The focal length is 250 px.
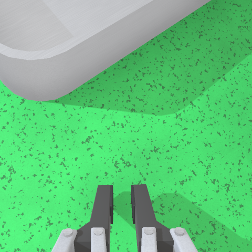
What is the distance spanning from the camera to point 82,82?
195 millimetres

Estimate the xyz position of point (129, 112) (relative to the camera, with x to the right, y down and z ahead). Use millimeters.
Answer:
(3, -11, 198)

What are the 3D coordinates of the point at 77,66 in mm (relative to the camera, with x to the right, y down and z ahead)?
(-32, -40, 167)

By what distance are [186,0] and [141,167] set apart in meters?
0.141

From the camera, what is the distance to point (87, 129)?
187mm

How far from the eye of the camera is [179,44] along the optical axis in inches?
9.03

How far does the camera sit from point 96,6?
0.221 m

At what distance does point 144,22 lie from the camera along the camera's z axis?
0.185m

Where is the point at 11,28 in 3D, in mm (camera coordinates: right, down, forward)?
(-92, -79, 198)

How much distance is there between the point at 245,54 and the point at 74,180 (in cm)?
19.3

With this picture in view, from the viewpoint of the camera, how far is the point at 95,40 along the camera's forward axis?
6.10 inches

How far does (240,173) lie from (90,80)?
0.457 ft

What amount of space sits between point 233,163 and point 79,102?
0.430 feet

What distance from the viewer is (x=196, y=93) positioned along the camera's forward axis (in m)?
0.216

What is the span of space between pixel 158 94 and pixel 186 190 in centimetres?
7.9

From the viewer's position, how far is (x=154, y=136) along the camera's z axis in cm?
19.6

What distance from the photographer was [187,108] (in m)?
0.210
